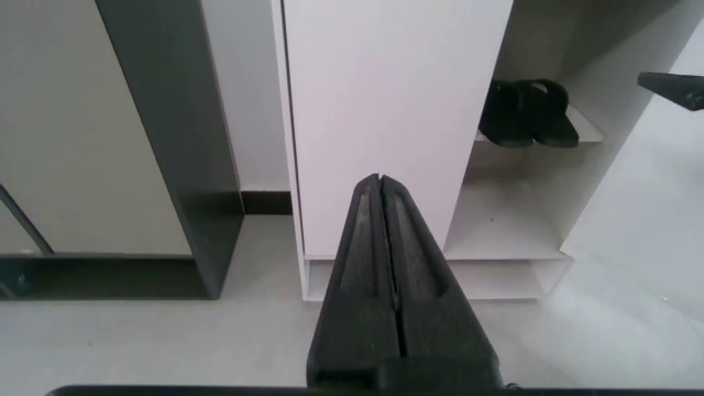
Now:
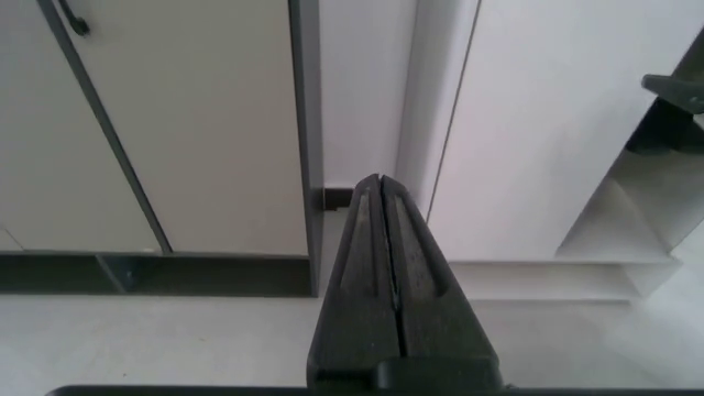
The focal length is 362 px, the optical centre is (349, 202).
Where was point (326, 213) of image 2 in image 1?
[245, 216]
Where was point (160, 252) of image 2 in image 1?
[39, 253]
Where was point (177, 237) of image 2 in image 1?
[56, 237]
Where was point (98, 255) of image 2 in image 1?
out of view
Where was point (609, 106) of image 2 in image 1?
[448, 97]
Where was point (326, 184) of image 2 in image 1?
[242, 187]
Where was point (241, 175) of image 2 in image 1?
[98, 173]
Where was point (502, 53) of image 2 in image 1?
[320, 45]
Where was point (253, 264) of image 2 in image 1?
[155, 266]
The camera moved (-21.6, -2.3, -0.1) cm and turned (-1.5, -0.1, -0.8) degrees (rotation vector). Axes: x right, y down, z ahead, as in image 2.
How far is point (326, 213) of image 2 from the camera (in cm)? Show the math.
Match in image 1: (245, 216)
Lens distortion: small
Without the rotation = (245, 216) rotated by (1.5, 0.1, 0.8) degrees = (246, 205)
Shift in x = 246 − 326 = -80 px
Pixels from centre = 246 − 349 = -103 px
Depth = (focal length × move right − pixels from centre × move ahead) / shift = (362 × (-21.6) − (-103) × (-0.1)) / (-80) = (-7819.2 − 10.3) / (-80) = -7829.5 / (-80) = 97.9 cm
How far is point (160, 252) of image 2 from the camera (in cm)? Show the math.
Match in image 1: (39, 253)
Lens distortion: small
Without the rotation = (39, 253) rotated by (1.5, 0.1, 0.8) degrees = (40, 239)
Shift in x = 40 − 160 = -120 px
Pixels from centre = 40 − 349 = -309 px
Depth = (focal length × move right − pixels from centre × move ahead) / shift = (362 × (-21.6) − (-309) × (-0.1)) / (-120) = (-7819.2 − 30.9) / (-120) = -7850.1 / (-120) = 65.4 cm
